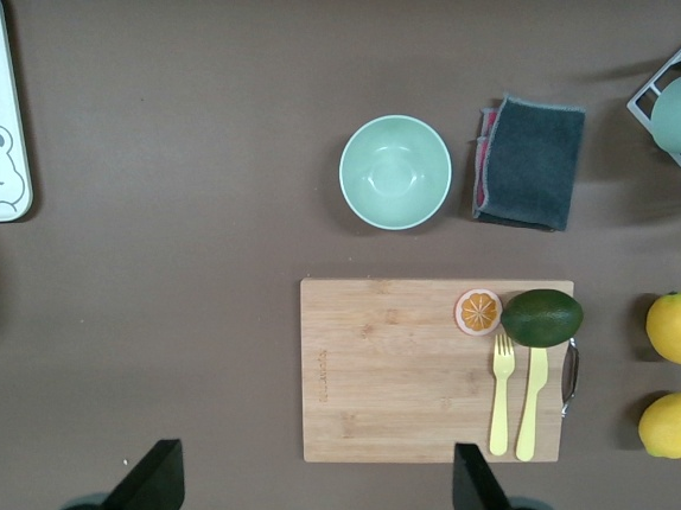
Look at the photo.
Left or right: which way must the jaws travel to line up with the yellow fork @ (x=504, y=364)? right
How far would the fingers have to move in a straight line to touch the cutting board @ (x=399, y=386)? ~0.424 meters
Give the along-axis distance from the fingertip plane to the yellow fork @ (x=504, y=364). ~0.389 meters
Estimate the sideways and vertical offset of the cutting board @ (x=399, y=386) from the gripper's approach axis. 0.073 meters to the right, 0.112 meters down
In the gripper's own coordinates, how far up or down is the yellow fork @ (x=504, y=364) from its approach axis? 0.082 meters down
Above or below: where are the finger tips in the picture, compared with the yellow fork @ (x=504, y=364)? below
